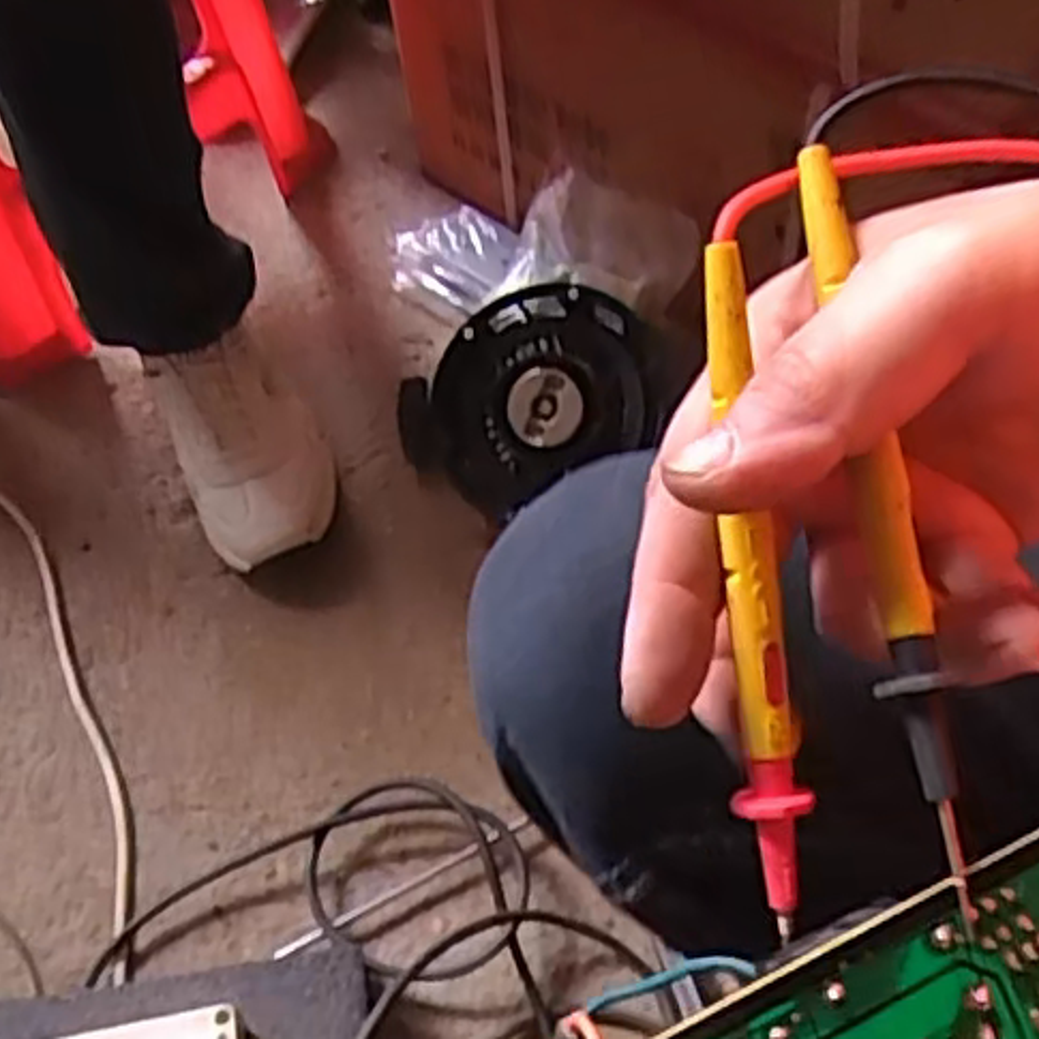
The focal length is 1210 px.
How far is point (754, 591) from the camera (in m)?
0.23
